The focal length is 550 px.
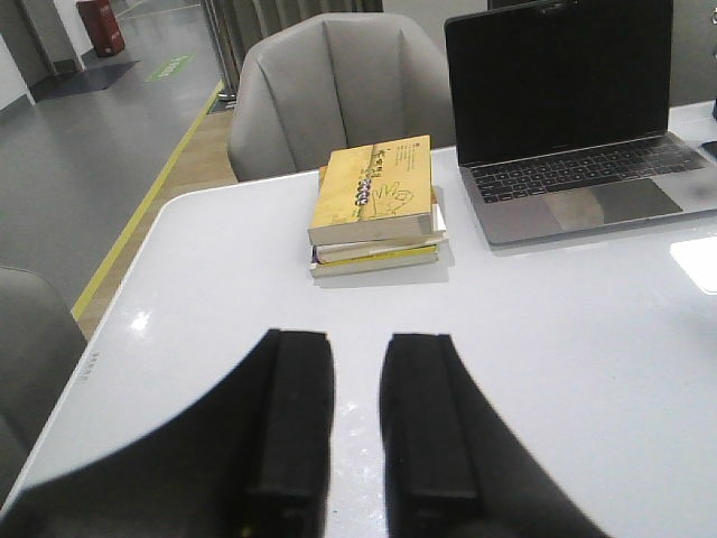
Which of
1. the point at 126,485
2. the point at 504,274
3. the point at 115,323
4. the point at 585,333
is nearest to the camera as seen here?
the point at 126,485

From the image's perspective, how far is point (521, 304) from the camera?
564mm

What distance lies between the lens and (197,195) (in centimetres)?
91.6

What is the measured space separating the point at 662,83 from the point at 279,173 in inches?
27.24

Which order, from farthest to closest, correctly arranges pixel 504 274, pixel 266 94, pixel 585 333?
pixel 266 94 > pixel 504 274 > pixel 585 333

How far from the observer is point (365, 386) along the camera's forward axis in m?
0.51

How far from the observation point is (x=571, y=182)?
0.72 m

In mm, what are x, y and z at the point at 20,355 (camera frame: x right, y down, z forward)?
(-429, 141, 701)

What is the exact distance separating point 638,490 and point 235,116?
92.5cm

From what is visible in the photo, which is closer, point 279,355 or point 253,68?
point 279,355

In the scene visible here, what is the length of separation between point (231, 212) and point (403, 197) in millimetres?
313

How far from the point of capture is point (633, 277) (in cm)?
56.7

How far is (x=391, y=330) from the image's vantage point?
0.57 metres

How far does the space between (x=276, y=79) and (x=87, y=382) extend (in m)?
0.72

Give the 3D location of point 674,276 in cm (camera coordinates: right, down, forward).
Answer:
(31.8, 3.2, 55.8)

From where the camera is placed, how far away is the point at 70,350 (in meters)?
0.78

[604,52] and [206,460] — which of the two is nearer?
[206,460]

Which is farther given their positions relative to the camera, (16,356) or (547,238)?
(16,356)

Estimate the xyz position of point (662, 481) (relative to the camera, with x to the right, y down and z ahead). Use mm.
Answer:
(214, 167, 391)

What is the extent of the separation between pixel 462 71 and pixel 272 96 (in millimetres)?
472

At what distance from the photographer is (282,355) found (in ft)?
0.34

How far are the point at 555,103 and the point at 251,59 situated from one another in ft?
2.04

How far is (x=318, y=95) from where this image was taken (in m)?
1.13
